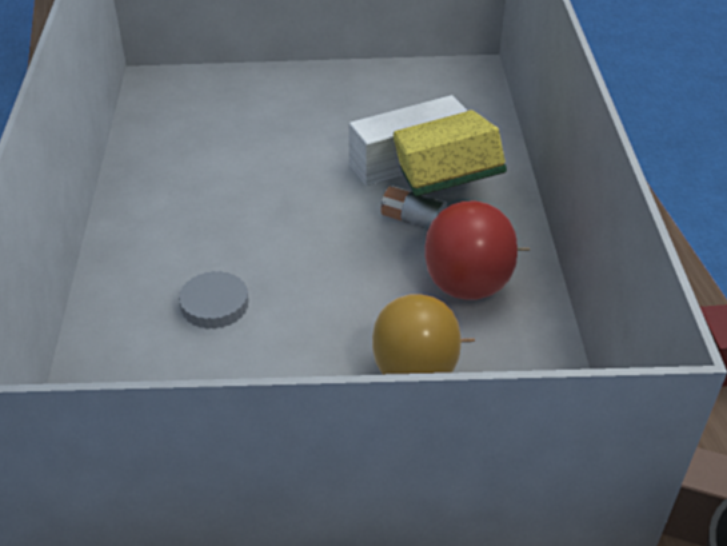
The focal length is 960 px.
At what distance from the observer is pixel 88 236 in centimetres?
80.3

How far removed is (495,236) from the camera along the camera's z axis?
70.2 cm

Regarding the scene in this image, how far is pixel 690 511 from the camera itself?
1.890 ft

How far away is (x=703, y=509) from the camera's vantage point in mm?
570

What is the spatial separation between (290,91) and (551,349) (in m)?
0.41

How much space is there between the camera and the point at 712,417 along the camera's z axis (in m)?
0.67

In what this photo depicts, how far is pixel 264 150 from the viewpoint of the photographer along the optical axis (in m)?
0.90

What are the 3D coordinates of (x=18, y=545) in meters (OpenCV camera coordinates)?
(-0.202, 0.159, 0.548)

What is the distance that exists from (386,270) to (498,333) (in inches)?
4.24

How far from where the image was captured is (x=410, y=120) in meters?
0.85

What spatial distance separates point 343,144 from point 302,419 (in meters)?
0.46

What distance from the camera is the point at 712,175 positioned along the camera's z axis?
7.059ft

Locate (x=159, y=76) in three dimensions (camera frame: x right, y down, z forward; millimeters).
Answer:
(-211, -202, 993)

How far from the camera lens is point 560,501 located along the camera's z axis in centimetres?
53.9

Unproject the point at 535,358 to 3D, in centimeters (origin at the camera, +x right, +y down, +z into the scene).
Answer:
(12.5, 6.2, 70.4)

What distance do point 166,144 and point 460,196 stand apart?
0.28 meters
